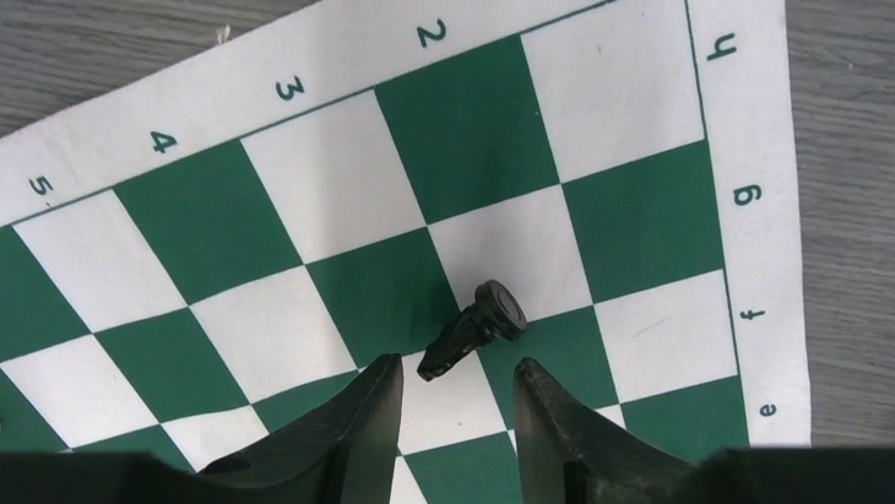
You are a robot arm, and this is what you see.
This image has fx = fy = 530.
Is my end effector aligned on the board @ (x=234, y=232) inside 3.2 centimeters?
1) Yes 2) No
2
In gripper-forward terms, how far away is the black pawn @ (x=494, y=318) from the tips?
0.7 centimeters
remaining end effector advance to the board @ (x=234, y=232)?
2.6 centimeters
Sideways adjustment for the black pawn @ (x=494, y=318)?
1.1 centimeters right
